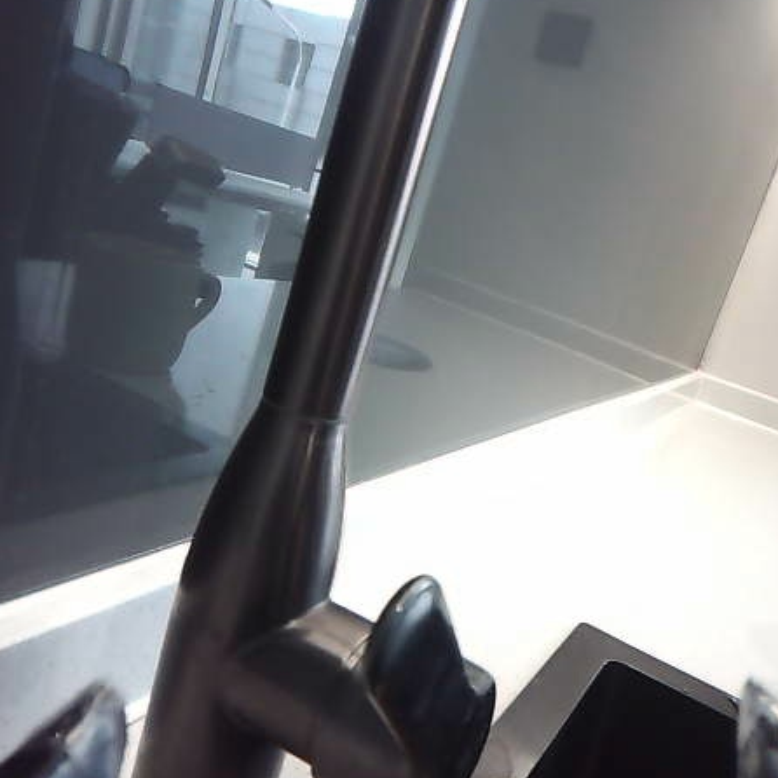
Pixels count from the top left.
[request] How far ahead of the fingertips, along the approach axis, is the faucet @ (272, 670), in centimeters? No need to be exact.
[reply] 8 cm.
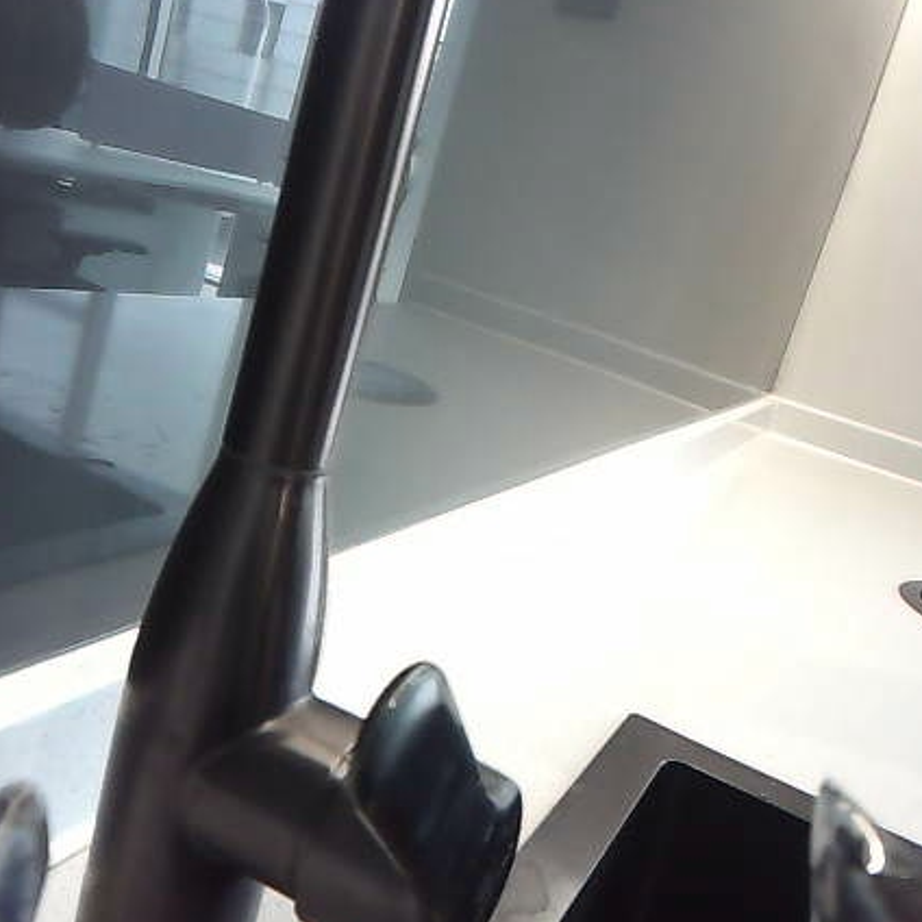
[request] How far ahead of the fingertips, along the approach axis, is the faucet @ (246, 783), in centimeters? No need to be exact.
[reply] 8 cm.
